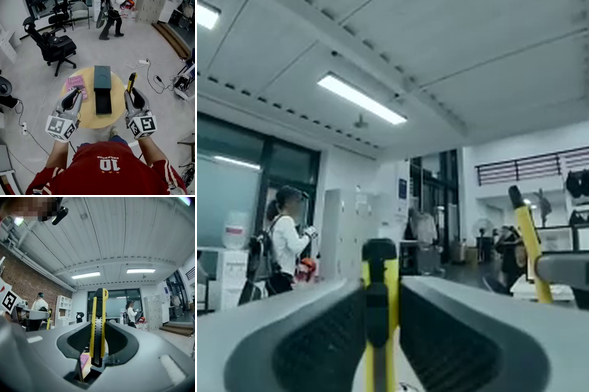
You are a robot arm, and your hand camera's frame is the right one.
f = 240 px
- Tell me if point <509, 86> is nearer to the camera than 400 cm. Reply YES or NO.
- YES
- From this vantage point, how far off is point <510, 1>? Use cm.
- ~141.3 cm
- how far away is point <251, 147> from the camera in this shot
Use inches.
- ~126.7 in
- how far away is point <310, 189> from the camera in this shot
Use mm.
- ~3941 mm
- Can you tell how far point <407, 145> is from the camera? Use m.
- ~4.356 m
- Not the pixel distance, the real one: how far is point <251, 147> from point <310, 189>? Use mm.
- ~1189 mm
